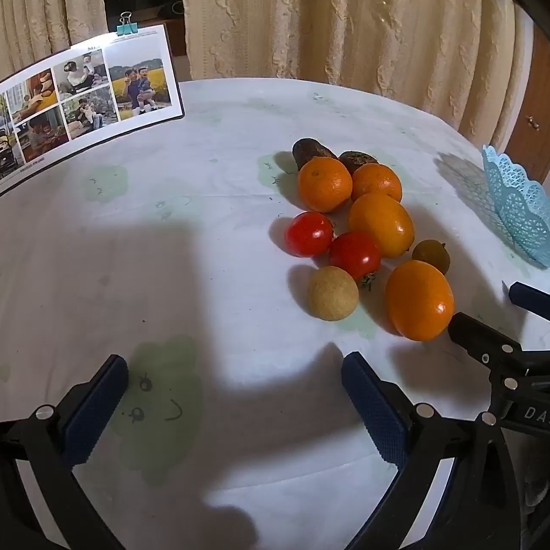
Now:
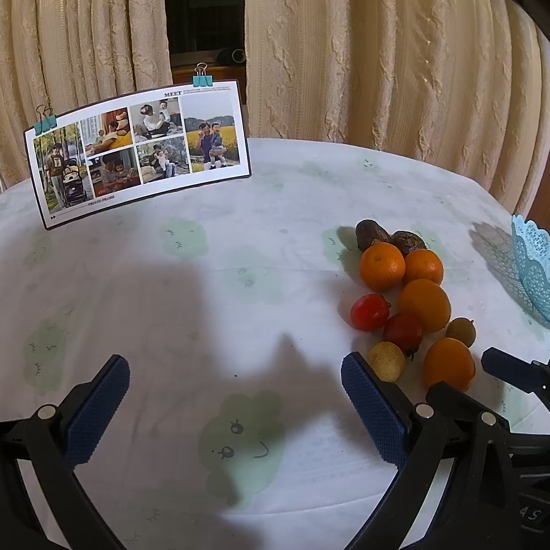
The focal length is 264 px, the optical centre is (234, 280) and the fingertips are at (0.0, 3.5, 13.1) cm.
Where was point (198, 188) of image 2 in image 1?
[129, 135]
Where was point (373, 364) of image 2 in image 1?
[313, 295]
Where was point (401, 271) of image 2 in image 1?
[347, 187]
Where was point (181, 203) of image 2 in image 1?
[109, 151]
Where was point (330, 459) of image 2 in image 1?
[264, 422]
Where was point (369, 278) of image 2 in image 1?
[306, 196]
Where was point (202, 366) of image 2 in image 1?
[112, 313]
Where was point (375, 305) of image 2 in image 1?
[314, 223]
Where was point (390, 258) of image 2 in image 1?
[331, 172]
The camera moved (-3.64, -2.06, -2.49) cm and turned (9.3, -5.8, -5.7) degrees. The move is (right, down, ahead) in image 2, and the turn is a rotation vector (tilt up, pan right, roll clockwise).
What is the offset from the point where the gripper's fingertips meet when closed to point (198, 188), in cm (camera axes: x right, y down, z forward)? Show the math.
Same point in image 1: (129, 135)
Lens distortion: too large to triangulate
Depth by eye ≈ 33.1 cm
Right of the camera ≈ -4.7 cm
Down from the camera ≈ -12.1 cm
Offset = (right, down, depth) - fingertips = (-4.7, -12.1, 33.1) - (0.0, 3.5, 13.1) = (-4.7, -15.6, 20.0) cm
Between the fingers? no
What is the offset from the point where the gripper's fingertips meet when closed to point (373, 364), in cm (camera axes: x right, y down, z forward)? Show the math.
Same point in image 1: (313, 295)
Lens distortion: too large to triangulate
Depth by eye ≈ 13.7 cm
Right of the camera ≈ 8.4 cm
Down from the camera ≈ 5.1 cm
Offset = (right, down, depth) - fingertips = (8.4, 5.1, 13.7) - (0.0, 3.5, 13.1) = (8.4, 1.6, 0.6) cm
Between the fingers? no
